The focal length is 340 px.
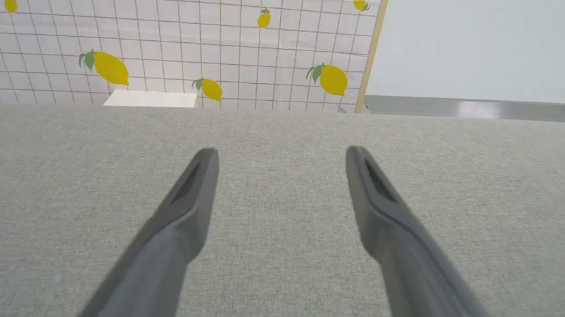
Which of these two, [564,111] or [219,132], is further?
[564,111]

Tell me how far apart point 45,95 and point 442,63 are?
124.2cm

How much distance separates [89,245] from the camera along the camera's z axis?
0.738ft

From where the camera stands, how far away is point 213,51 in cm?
86.0

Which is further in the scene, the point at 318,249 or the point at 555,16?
the point at 555,16

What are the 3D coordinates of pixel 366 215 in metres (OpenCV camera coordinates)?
(0.025, 0.017, 0.104)

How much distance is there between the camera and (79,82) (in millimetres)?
869

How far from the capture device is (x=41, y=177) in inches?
10.81

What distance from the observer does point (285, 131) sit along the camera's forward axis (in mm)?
378

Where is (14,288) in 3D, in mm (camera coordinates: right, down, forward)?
(-161, 78, 196)

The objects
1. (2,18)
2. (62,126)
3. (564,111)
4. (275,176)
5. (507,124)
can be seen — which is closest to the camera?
(275,176)

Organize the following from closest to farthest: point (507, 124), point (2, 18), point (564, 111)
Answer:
point (507, 124)
point (2, 18)
point (564, 111)

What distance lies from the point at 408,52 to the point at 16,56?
1150mm

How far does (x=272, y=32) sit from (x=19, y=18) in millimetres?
619

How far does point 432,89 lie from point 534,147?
0.87m

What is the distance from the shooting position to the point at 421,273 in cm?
8.3

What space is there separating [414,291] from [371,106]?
117.9 centimetres

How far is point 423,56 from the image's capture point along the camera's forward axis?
1134 millimetres

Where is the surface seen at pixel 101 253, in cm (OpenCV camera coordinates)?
(-12.0, 6.3, 22.1)

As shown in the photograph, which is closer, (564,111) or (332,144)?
(332,144)

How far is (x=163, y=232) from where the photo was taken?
0.265 feet

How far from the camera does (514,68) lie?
119.9 cm

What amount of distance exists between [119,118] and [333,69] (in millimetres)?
674
